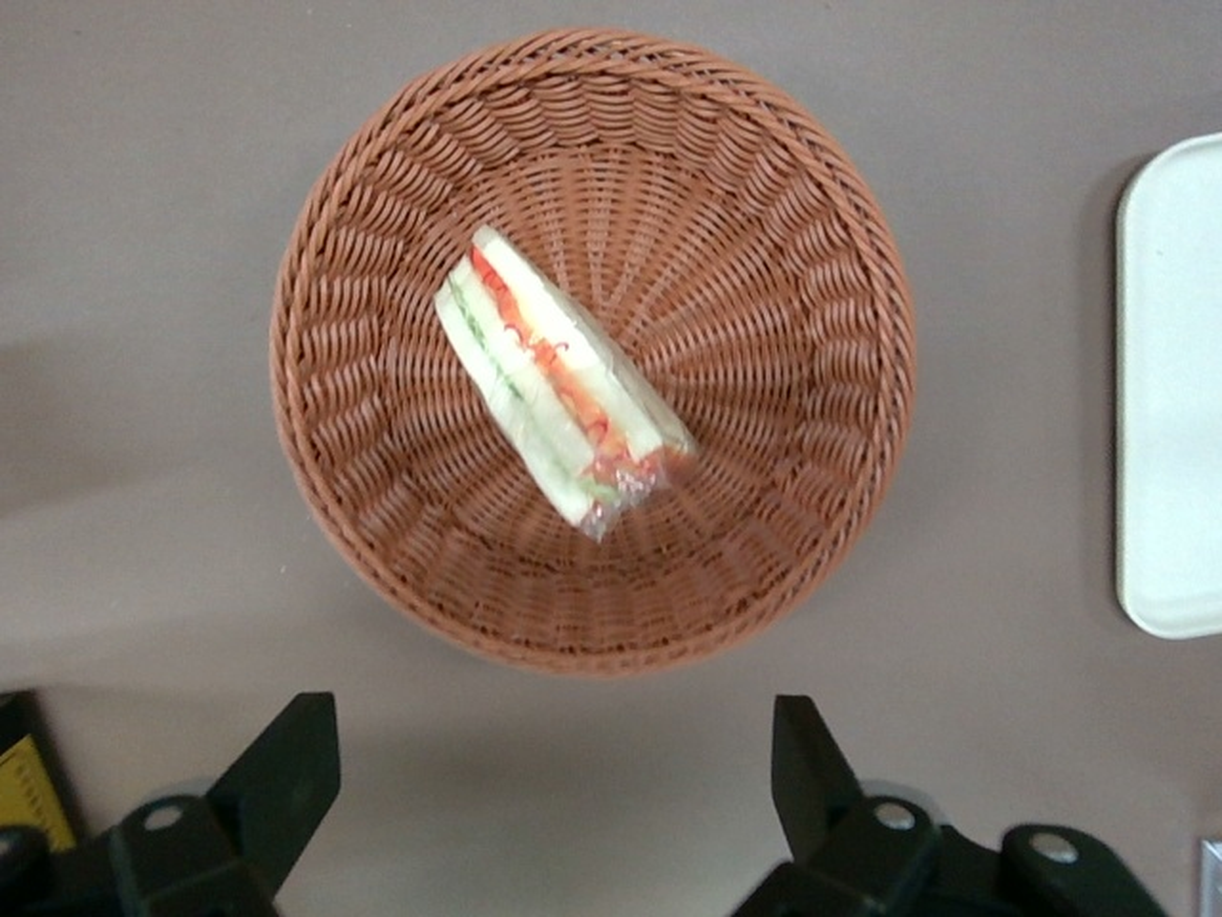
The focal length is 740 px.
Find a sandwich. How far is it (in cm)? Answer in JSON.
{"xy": [558, 383], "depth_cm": 28.9}
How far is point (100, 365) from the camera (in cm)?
38.9
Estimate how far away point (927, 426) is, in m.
0.396
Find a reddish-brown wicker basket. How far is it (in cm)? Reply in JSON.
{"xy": [365, 480], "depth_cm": 37.0}
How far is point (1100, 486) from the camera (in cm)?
40.5
